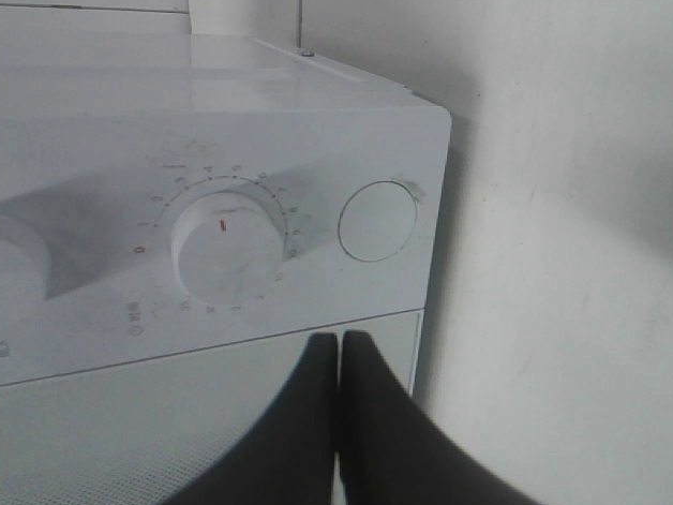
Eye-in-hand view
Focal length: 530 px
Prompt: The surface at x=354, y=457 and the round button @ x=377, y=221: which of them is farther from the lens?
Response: My answer is the round button @ x=377, y=221.

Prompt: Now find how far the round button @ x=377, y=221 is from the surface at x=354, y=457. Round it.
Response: They're about 14 centimeters apart.

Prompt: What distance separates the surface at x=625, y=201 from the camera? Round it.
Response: I'd say 16 centimeters.

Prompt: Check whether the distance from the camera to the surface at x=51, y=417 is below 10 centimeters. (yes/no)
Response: No

